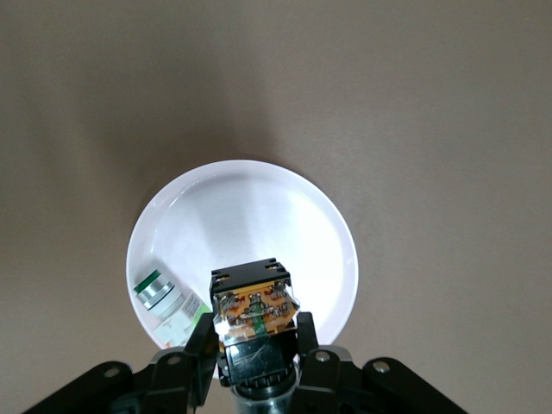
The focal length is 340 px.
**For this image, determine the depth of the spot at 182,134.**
Roughly 263 millimetres.

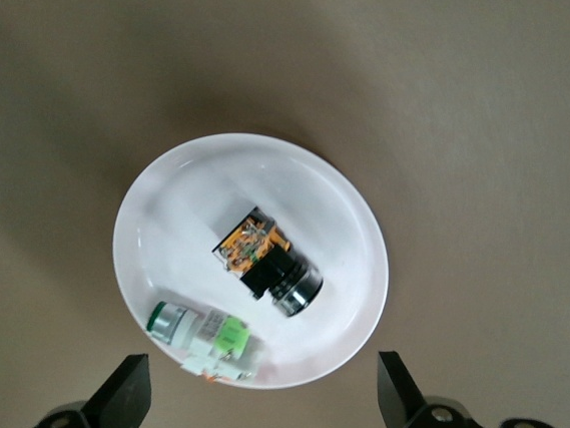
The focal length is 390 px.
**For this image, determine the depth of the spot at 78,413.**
Roughly 109 millimetres.

